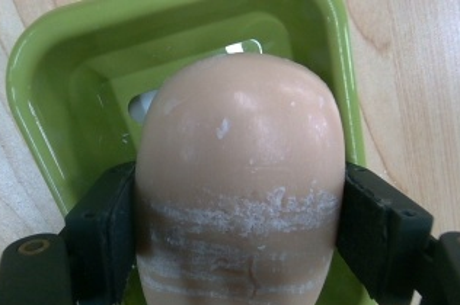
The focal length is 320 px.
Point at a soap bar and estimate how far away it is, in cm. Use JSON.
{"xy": [240, 156], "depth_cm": 6.7}
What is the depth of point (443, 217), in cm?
15.6
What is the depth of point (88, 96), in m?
0.105
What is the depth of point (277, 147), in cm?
6.8
